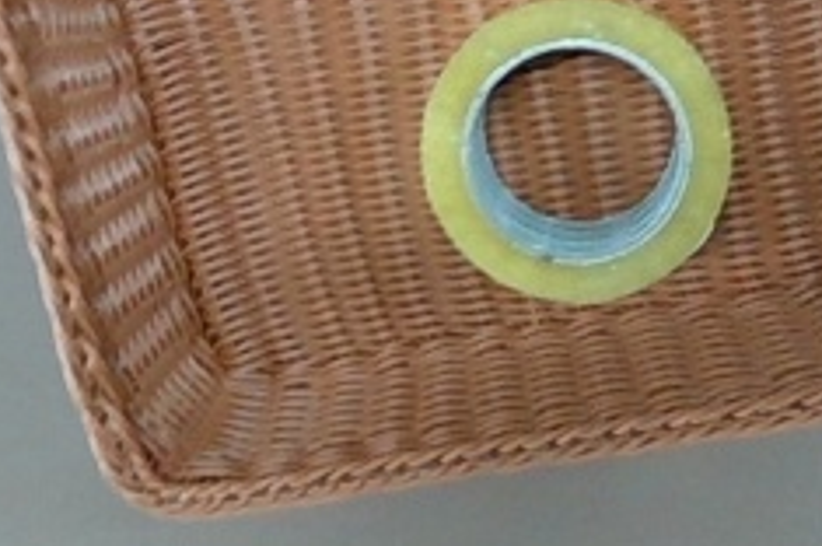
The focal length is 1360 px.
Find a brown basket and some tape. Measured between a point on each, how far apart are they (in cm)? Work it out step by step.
Brown basket: at (222, 29), depth ≈ 53.9 cm
Tape: at (557, 257), depth ≈ 50.3 cm
Gap across the image ≈ 15.7 cm
Depth gap = 53.9 − 50.3 = 3.6 cm
Distance = √(gap across the image² + depth gap²) = √(15.7² + 3.6²) = 16.1 cm
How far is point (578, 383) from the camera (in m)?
0.518
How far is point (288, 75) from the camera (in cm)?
54.0
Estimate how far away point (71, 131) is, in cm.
50.6
